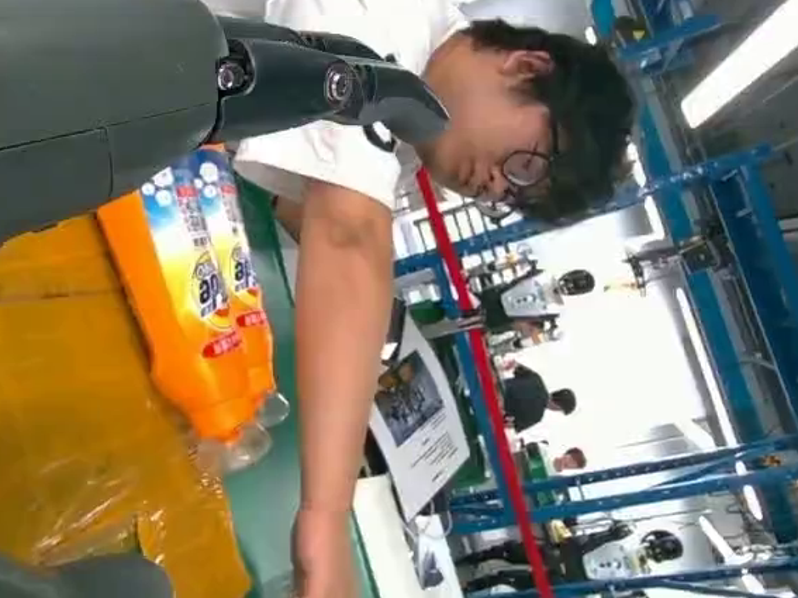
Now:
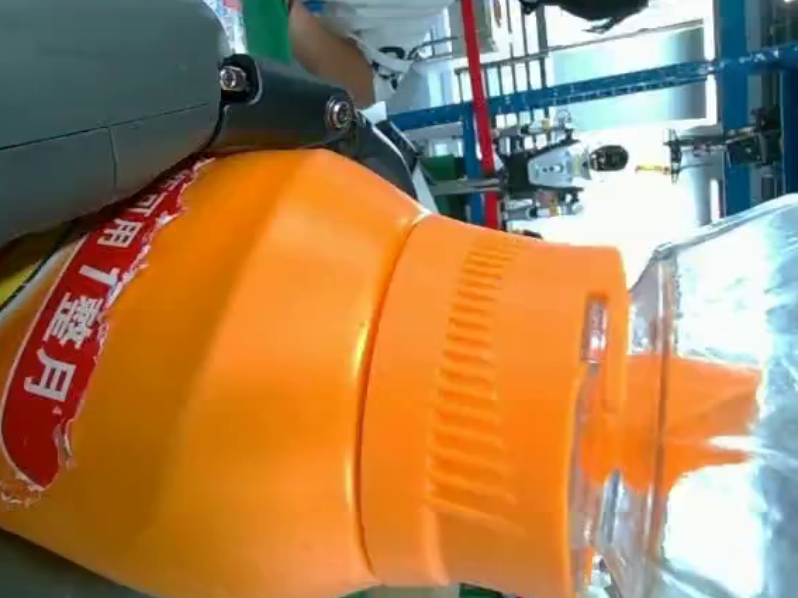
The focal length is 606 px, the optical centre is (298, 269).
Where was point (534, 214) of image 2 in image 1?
[518, 345]
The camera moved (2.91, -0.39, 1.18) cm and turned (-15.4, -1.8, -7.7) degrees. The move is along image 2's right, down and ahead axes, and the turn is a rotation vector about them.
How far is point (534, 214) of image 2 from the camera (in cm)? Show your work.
In image 1: (518, 345)
Lens distortion: small
Corrected for the turn = (518, 345) rotated by (15.4, 1.8, 7.7) degrees = (538, 212)
Disparity in x = 538 - 534 = 4 px, too small to triangulate
Depth ≈ 452.4 cm
